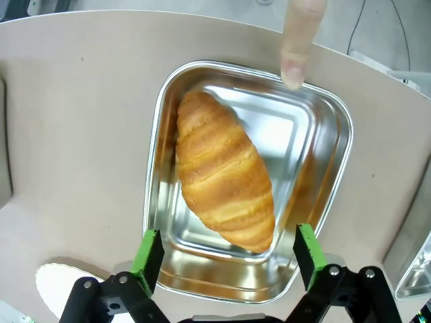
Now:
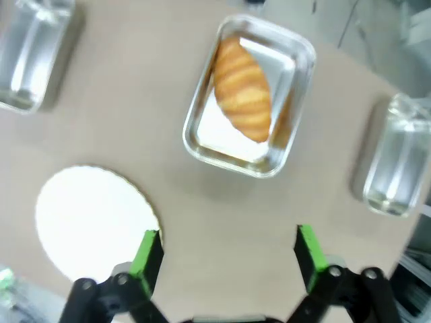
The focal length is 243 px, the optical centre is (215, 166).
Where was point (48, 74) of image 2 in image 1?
out of view
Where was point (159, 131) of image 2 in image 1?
[127, 229]
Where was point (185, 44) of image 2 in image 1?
[128, 105]
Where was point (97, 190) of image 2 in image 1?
hidden
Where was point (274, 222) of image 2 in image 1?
[285, 306]
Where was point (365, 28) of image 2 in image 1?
out of view
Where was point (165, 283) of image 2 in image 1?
out of view
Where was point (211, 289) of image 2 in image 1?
out of view
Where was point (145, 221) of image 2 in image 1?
hidden
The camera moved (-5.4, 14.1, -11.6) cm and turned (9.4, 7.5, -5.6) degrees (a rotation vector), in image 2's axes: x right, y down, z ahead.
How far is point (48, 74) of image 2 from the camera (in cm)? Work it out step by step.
Same point in image 1: out of view, so can't triangulate
Depth ≈ 25.2 cm
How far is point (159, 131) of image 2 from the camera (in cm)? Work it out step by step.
Same point in image 1: (127, 229)
Lens distortion: too large to triangulate
Depth ≈ 32.7 cm
